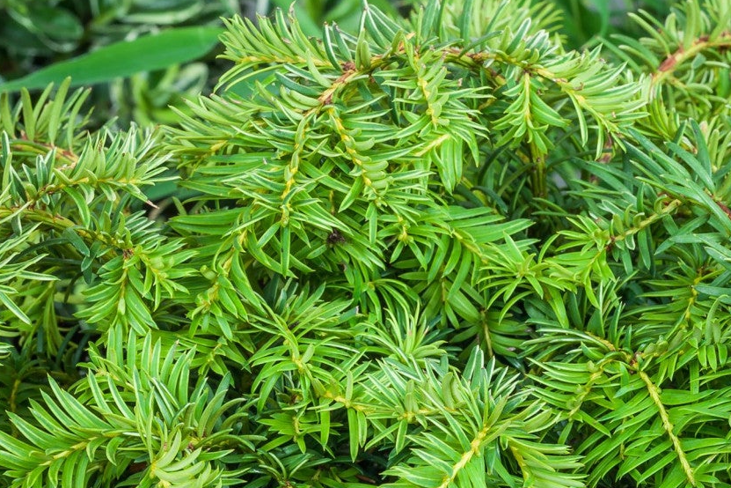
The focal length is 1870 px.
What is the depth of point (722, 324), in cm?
56.3
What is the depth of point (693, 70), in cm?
64.2
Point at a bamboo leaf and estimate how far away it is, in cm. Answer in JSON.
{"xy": [126, 58], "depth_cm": 83.7}
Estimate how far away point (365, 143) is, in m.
0.56
